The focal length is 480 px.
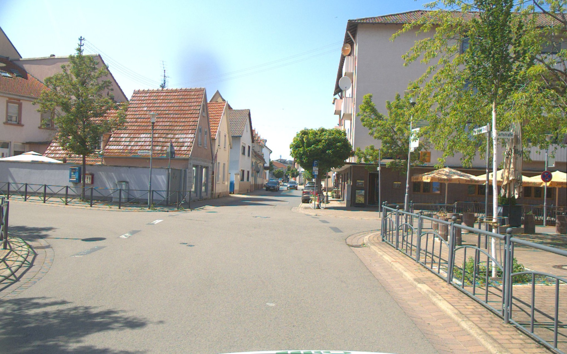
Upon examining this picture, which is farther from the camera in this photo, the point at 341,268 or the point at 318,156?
the point at 318,156

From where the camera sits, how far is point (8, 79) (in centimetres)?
4058

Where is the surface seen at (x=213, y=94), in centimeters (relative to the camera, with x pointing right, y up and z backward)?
(-948, 966, -6089)

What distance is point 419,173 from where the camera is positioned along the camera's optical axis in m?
27.7

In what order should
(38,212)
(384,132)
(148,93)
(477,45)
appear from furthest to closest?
(148,93), (384,132), (38,212), (477,45)

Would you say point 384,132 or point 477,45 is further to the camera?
point 384,132

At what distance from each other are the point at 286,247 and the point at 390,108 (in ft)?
60.3

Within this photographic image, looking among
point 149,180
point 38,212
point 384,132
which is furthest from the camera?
point 384,132

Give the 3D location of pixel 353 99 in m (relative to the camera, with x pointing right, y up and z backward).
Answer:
(4.69, 5.07, -33.93)

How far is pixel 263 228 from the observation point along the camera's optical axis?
15.8m

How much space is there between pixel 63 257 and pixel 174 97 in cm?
2527

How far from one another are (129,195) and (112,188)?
3.99ft

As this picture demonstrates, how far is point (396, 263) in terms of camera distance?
926 cm

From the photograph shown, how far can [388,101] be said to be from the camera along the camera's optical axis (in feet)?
108

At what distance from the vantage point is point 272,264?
30.4 ft

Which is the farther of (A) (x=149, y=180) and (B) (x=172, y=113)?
(B) (x=172, y=113)

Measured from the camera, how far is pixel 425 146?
3270cm

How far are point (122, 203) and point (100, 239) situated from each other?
13.7m

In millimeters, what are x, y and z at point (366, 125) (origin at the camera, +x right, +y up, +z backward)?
(4449, 2659, -27188)

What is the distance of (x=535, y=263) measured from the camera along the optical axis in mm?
9249

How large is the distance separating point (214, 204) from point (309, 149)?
716 cm

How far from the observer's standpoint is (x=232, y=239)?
12942mm

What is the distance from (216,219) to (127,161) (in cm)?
1584
